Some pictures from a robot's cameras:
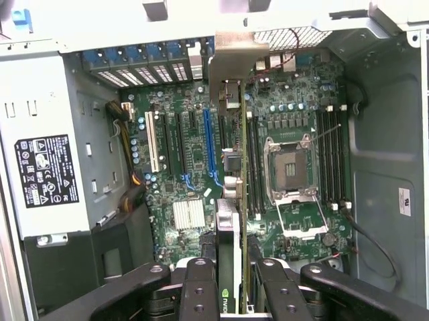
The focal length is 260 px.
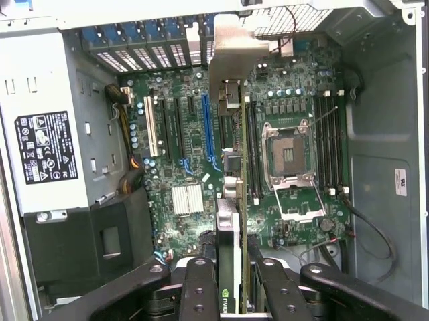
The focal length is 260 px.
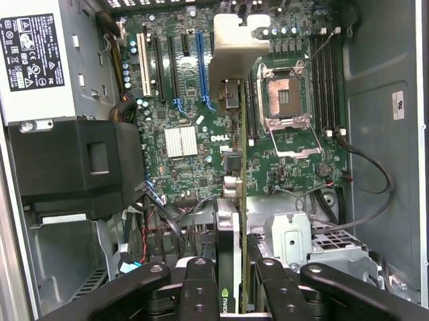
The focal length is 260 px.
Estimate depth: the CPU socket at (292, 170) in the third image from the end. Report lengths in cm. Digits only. 39.2
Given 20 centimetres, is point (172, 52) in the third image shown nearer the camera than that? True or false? False
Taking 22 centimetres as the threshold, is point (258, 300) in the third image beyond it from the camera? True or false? False
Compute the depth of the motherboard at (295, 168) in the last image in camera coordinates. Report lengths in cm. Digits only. 39.9
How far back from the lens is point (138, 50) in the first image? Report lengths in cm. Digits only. 26.2
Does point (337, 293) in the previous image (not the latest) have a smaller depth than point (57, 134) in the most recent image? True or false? True
